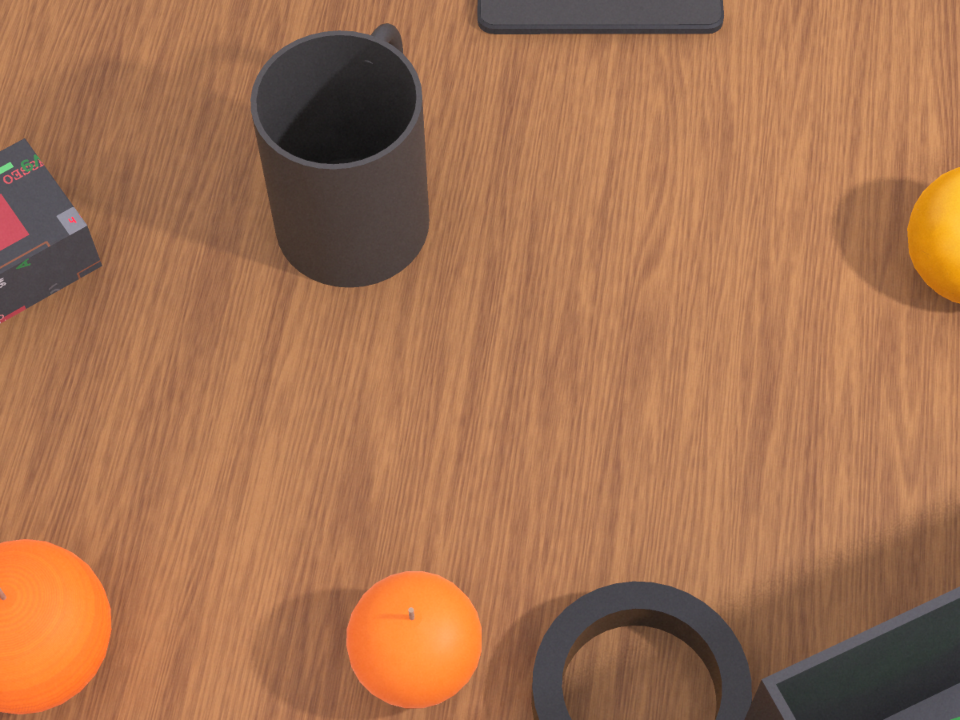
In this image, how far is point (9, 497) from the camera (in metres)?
0.90

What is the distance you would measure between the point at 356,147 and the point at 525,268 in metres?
0.12

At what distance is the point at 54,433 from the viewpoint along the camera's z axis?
920 mm

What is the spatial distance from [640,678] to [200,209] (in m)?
0.36

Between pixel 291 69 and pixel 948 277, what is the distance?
0.36m

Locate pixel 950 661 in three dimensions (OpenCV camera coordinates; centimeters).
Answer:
(21.4, 13.7, 79.4)

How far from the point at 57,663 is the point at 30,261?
23.5 centimetres

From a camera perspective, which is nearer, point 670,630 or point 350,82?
point 670,630

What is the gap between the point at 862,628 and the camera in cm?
86.6

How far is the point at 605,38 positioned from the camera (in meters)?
1.04

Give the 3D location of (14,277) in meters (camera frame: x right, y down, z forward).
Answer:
(-0.248, -0.044, 0.928)

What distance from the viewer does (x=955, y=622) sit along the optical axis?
729mm

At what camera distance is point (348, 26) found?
1.05 metres

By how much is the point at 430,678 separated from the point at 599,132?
35.9 centimetres

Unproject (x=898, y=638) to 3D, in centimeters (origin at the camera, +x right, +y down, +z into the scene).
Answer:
(17.0, 11.3, 70.7)

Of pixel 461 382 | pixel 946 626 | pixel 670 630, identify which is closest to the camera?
pixel 946 626

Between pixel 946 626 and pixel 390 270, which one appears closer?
pixel 946 626

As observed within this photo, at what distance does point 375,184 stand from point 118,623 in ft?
0.84

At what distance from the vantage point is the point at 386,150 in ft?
2.85

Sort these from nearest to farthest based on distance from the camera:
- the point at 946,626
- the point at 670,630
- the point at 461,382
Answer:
the point at 946,626 < the point at 670,630 < the point at 461,382

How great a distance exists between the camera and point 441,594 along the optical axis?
2.681ft

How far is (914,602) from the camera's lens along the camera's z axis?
872mm

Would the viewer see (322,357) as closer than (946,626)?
No
